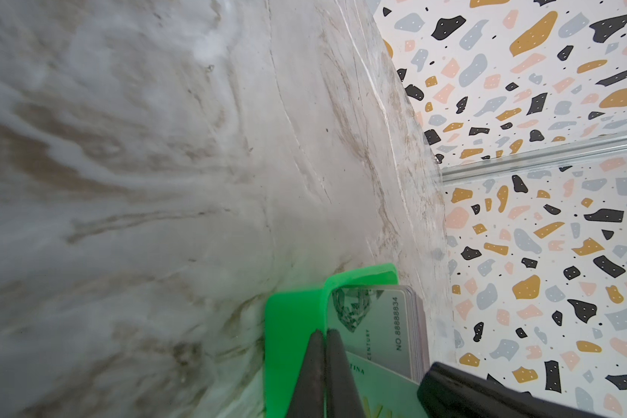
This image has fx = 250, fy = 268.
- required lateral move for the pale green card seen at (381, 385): right
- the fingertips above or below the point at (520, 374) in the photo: above
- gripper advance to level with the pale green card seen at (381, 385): 0.7 centimeters
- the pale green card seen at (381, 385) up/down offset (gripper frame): 3.7 centimeters down
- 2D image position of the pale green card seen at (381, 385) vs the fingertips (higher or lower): lower
